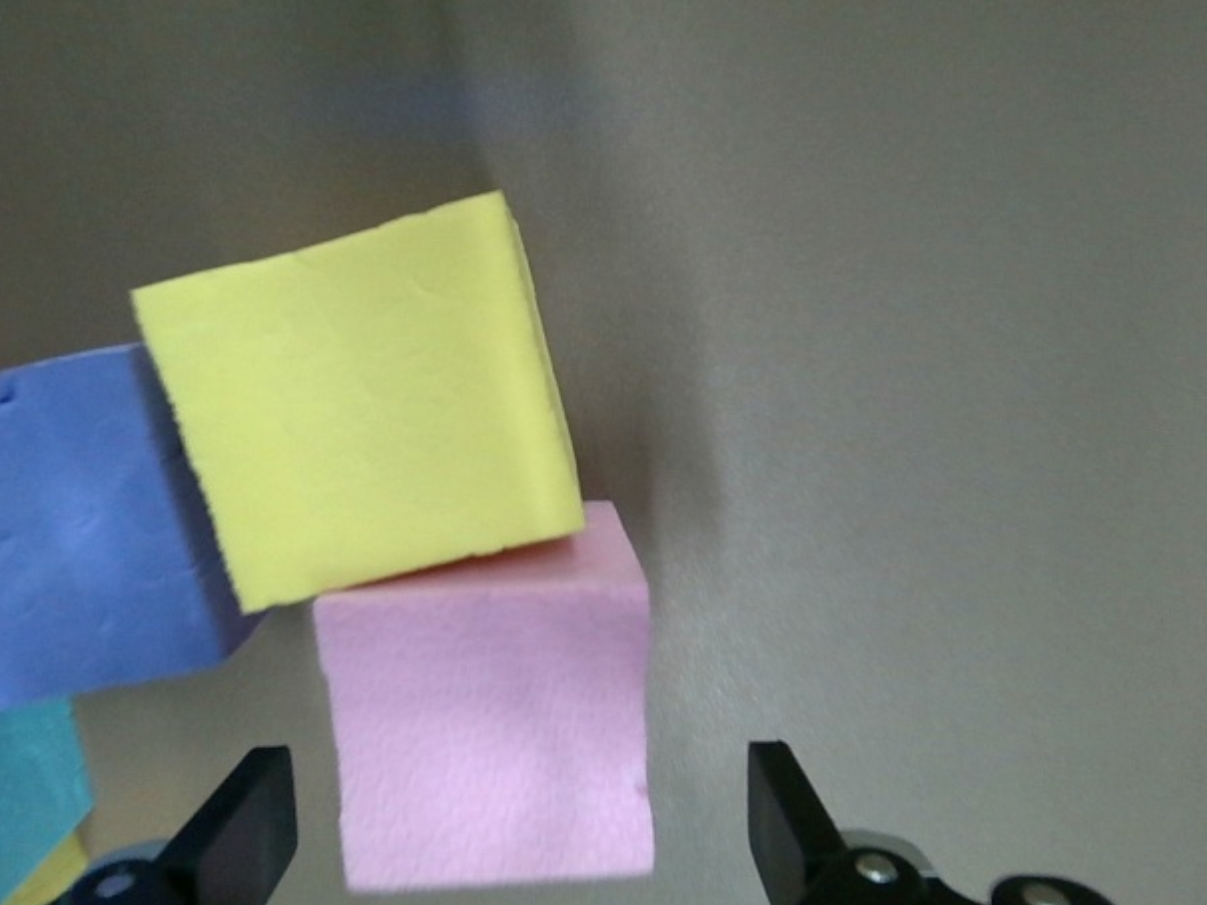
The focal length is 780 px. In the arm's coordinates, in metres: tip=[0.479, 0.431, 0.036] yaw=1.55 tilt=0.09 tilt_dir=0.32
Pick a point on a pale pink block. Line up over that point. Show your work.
Pale pink block: pixel (489, 730)
Going straight down, the gripper lands at: (522, 752)
Offset right in the image ≈ -0.004 m
Offset up in the image ≈ 0.021 m
Image right, in the arm's axes = (cos(yaw), sin(yaw)) = (cos(1.55), sin(1.55)) = (0.021, 1.000)
Image up, in the arm's axes = (-sin(yaw), cos(yaw)) = (-1.000, 0.021)
Move = offset right × image right + offset up × image up = -0.004 × (0.021, 1.000) + 0.021 × (-1.000, 0.021) = (-0.021, -0.004) m
New position = tip + move = (0.479, 0.431) + (-0.021, -0.004) = (0.458, 0.427) m
Distance to move = √((-0.021)² + (-0.004)²) = 0.021 m
Lined up to begin with (within 0.02 m)? 0.021 ≥ 0.02, so no
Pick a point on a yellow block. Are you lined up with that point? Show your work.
Yellow block: pixel (360, 417)
Going straight down, the gripper lands at: (522, 752)
Offset right in the image ≈ -0.026 m
Offset up in the image ≈ 0.074 m
Image right, in the arm's axes = (cos(yaw), sin(yaw)) = (cos(1.55), sin(1.55)) = (0.021, 1.000)
Image up, in the arm's axes = (-sin(yaw), cos(yaw)) = (-1.000, 0.021)
Move = offset right × image right + offset up × image up = -0.026 × (0.021, 1.000) + 0.074 × (-1.000, 0.021) = (-0.075, -0.024) m
New position = tip + move = (0.479, 0.431) + (-0.075, -0.024) = (0.404, 0.407) m
Distance to move = √((-0.075)² + (-0.024)²) = 0.079 m
Lined up (within 0.02 m)? 0.079 ≥ 0.02, so no
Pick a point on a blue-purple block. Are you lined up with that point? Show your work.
Blue-purple block: pixel (60, 527)
Going straight down, the gripper lands at: (522, 752)
Offset right in the image ≈ -0.077 m
Offset up in the image ≈ 0.056 m
Image right, in the arm's axes = (cos(yaw), sin(yaw)) = (cos(1.55), sin(1.55)) = (0.021, 1.000)
Image up, in the arm's axes = (-sin(yaw), cos(yaw)) = (-1.000, 0.021)
Move = offset right × image right + offset up × image up = -0.077 × (0.021, 1.000) + 0.056 × (-1.000, 0.021) = (-0.058, -0.076) m
New position = tip + move = (0.479, 0.431) + (-0.058, -0.076) = (0.421, 0.355) m
Distance to move = √((-0.058)² + (-0.076)²) = 0.096 m
Lined up (within 0.02 m)? 0.096 ≥ 0.02, so no
